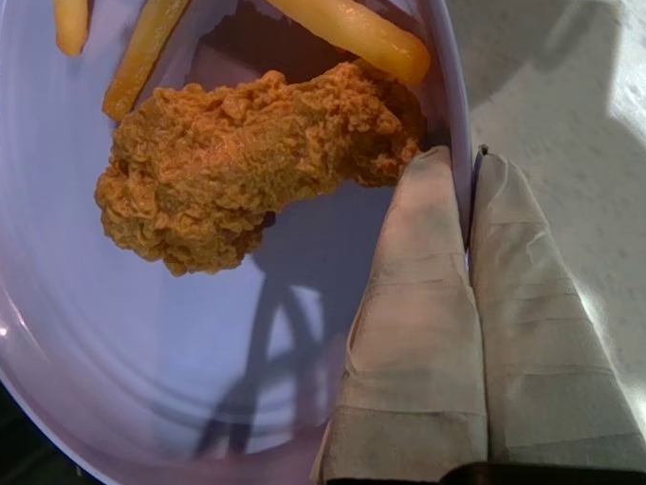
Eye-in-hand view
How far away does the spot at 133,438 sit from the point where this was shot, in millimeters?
186 millimeters or so.

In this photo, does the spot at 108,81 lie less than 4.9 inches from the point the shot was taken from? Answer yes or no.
no

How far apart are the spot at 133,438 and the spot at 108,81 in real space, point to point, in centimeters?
Approximately 10.7 centimeters.

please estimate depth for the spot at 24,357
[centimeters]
It's 19.7 centimeters away.

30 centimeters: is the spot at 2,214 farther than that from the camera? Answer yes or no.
no

